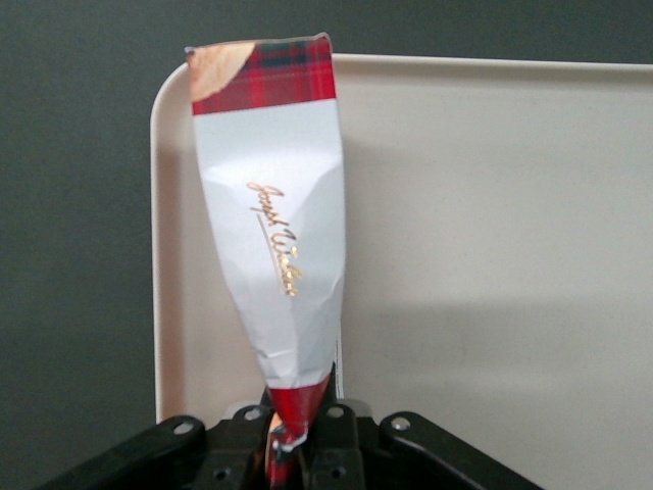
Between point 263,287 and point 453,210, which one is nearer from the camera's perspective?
point 263,287

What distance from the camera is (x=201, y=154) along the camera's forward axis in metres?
0.096

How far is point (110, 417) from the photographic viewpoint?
0.596 feet

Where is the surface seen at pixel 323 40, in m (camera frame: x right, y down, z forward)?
(-0.001, -0.053, 0.099)

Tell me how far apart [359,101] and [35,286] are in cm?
17.0

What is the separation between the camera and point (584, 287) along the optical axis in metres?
0.196

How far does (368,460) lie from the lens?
105 millimetres

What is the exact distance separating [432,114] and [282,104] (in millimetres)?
111

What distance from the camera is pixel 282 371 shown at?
0.327 feet

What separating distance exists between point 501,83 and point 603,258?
0.330ft

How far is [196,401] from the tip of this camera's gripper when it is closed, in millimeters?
56

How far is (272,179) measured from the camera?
0.096 m

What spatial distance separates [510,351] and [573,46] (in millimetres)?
152

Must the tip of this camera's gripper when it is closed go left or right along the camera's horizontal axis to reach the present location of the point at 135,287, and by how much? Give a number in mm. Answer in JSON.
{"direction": "left", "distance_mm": 77}

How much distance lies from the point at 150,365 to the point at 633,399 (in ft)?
0.781

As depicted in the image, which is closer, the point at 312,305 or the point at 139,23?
the point at 312,305

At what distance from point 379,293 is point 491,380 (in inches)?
2.79

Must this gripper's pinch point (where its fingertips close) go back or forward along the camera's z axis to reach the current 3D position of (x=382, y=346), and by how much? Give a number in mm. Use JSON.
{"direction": "forward", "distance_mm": 25}

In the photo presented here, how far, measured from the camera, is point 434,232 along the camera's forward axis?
18.9cm

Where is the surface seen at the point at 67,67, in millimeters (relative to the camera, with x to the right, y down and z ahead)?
(-116, -81, 175)

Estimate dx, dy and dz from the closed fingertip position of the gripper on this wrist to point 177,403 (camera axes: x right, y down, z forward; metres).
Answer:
(-0.058, 0.018, 0.017)

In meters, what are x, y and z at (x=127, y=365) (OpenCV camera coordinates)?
(-0.093, 0.053, 0.182)

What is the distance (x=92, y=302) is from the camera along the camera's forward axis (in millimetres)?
180

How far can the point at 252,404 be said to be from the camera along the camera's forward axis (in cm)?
12.1
